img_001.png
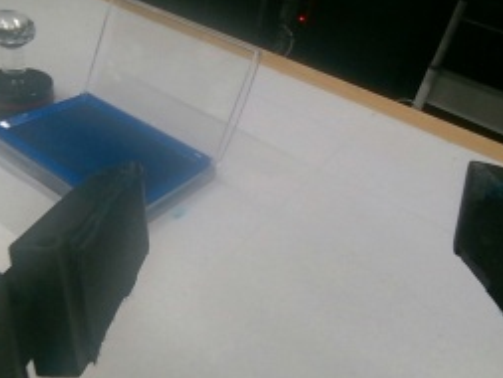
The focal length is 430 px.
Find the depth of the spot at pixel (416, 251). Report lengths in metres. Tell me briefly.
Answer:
About 0.287 m.
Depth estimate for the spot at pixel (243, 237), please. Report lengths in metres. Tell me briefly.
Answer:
About 0.273 m.
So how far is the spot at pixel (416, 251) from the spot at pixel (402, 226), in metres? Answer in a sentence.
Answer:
It comes to 0.026 m.
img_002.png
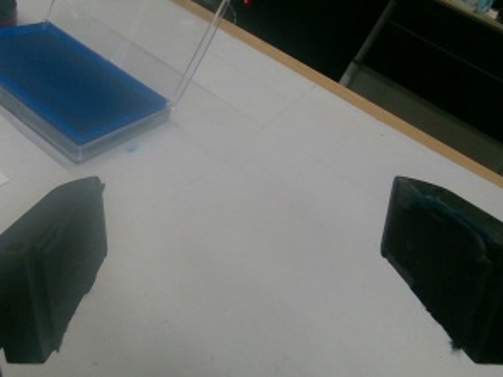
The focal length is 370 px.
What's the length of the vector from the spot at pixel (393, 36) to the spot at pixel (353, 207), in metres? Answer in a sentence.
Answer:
It's about 1.477 m.
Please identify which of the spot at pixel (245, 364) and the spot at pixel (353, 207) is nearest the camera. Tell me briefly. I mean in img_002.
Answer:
Closer: the spot at pixel (245, 364)
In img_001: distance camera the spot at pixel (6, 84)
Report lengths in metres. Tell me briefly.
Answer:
Maybe 0.330 m.
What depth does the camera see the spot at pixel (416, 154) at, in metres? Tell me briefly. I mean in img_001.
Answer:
Approximately 0.396 m.
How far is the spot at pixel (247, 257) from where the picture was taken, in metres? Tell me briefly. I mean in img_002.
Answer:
0.210 m or so.
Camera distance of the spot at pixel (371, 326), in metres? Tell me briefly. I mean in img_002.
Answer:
Roughly 0.209 m.
